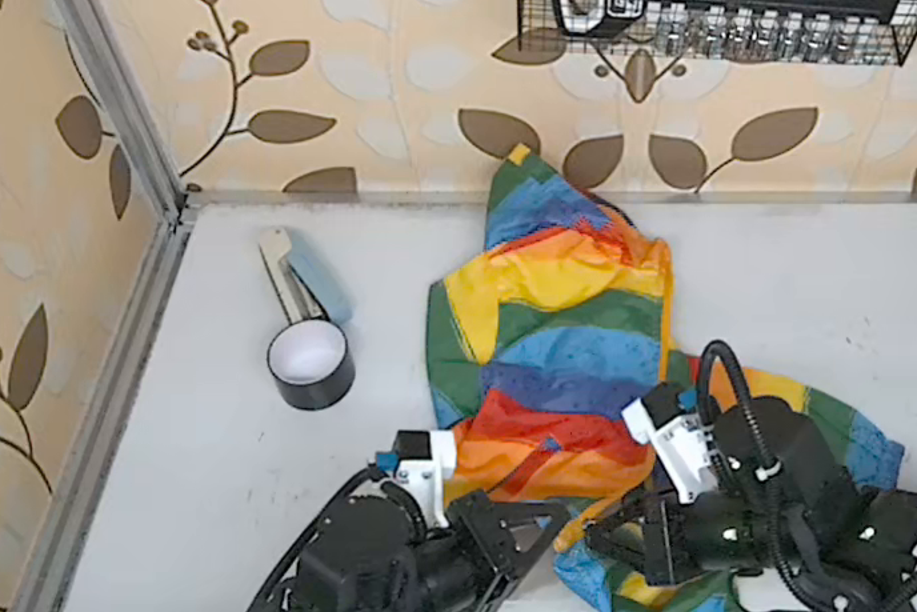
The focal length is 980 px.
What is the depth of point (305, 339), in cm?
105.6
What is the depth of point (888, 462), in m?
0.982
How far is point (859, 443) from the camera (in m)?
0.999
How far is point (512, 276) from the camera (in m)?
1.100
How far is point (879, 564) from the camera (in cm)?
60.2
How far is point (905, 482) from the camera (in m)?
0.982
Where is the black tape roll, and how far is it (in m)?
(309, 362), 1.077 m
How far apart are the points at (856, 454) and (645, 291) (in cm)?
28.1
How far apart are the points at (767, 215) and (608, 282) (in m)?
0.254
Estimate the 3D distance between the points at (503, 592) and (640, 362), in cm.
37.0
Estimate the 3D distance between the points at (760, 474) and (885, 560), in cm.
9.0
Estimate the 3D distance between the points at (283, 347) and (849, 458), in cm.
60.2
